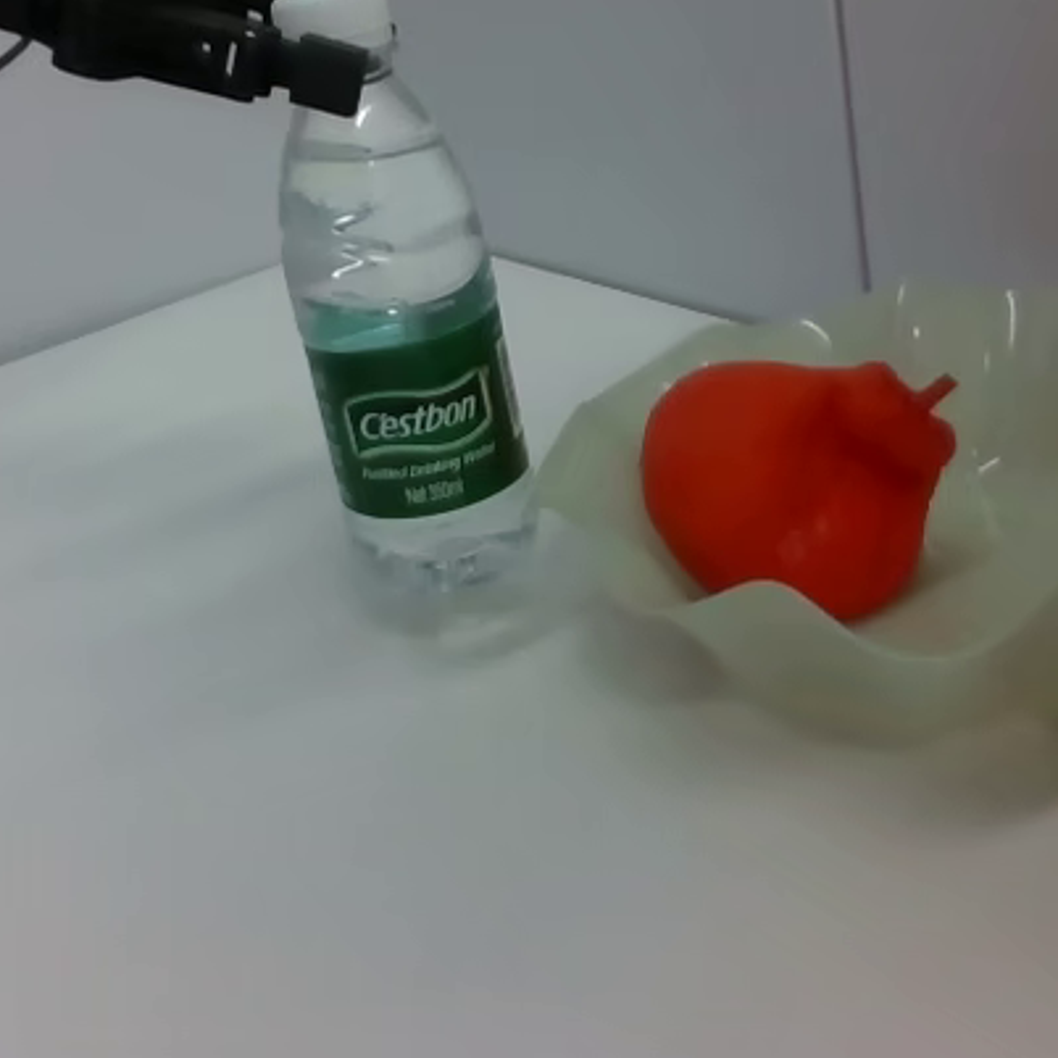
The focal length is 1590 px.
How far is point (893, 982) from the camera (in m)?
0.340
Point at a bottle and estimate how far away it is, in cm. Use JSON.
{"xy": [382, 253], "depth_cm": 44.6}
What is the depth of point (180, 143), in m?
0.901
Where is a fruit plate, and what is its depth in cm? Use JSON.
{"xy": [1051, 617], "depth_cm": 36.1}
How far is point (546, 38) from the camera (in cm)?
74.7
